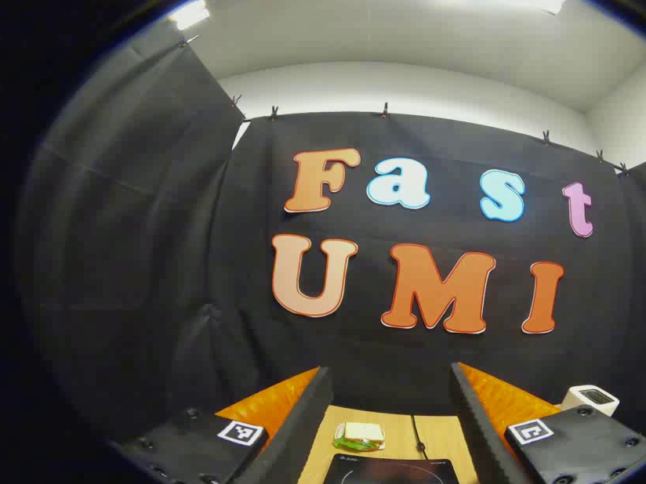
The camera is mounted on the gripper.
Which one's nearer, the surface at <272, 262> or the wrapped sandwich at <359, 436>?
The wrapped sandwich at <359, 436> is nearer.
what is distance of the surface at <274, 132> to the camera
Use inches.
40.3in, roughly.
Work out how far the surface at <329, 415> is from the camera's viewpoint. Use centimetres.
Looks like 62.2cm.
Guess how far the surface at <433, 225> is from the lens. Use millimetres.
The surface at <433, 225> sits about 745mm away.
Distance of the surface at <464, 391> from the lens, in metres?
It's about 0.086m away.
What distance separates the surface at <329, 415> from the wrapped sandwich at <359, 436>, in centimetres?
roughly 18.8cm
